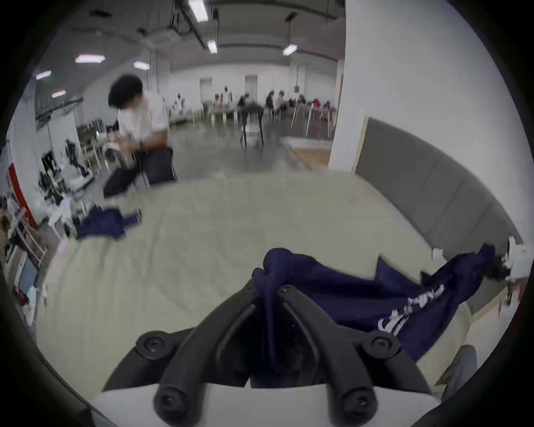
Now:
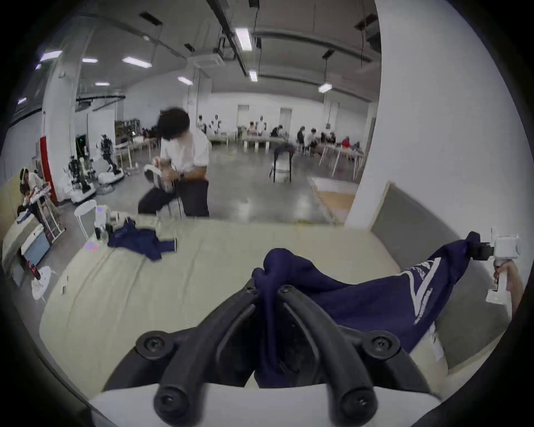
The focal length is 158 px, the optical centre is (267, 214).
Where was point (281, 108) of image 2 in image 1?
[246, 76]
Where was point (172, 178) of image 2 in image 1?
[131, 149]
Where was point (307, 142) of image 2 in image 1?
[277, 106]
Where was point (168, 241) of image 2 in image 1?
[133, 216]
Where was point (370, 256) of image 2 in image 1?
[360, 194]
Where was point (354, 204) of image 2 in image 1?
[333, 152]
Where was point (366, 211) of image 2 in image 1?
[346, 155]
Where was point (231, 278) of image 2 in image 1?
[200, 236]
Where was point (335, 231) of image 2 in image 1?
[317, 176]
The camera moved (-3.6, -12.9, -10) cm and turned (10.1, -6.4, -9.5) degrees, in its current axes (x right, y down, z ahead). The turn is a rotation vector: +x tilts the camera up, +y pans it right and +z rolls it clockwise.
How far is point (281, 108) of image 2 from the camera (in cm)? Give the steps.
Match in image 1: (246, 76)
Lens distortion: too large to triangulate
Depth: about 589.4 cm
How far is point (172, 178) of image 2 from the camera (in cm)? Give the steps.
Match in image 1: (131, 149)
Lens distortion: too large to triangulate
Depth: about 96.8 cm
